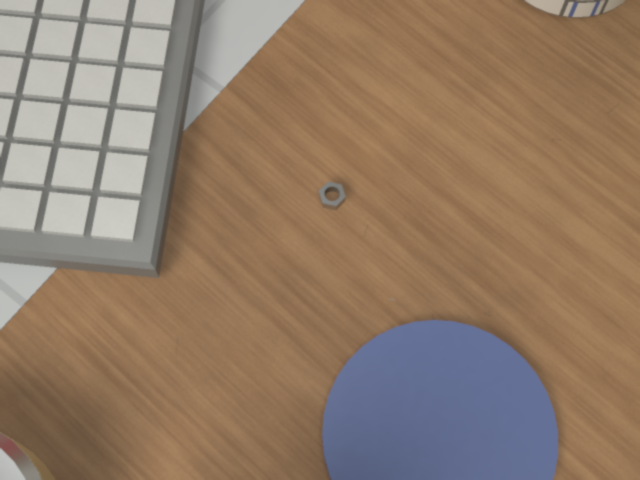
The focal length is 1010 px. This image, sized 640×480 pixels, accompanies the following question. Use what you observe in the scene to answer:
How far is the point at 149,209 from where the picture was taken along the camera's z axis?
15.37 inches

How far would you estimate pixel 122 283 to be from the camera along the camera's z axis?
0.395 m

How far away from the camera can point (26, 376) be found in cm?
38.2

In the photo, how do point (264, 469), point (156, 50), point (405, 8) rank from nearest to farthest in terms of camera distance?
point (264, 469) < point (156, 50) < point (405, 8)

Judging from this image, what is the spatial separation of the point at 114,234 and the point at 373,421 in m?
0.120

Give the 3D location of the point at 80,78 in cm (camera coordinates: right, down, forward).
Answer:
(-9.7, -6.5, 40.7)

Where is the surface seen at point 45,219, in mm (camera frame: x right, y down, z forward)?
(-105, -8, 385)

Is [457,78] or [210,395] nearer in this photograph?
[210,395]

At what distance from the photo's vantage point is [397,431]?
1.221 feet

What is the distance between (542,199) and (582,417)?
0.292ft

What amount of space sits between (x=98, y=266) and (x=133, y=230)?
0.020 metres

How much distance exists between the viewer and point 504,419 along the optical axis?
1.227ft

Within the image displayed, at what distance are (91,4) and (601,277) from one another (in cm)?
23.6

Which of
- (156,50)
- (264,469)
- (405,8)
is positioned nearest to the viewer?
(264,469)

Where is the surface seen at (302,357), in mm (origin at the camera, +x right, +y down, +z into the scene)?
(-7, 45, 386)

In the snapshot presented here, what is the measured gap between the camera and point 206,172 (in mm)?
412

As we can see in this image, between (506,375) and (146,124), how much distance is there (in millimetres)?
170

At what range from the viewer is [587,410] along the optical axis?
14.94 inches

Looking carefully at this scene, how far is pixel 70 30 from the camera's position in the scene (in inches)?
16.32

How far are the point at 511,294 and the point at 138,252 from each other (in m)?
0.145

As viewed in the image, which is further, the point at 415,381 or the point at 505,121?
the point at 505,121

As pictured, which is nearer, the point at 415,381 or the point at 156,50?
the point at 415,381

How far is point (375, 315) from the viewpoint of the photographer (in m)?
0.392
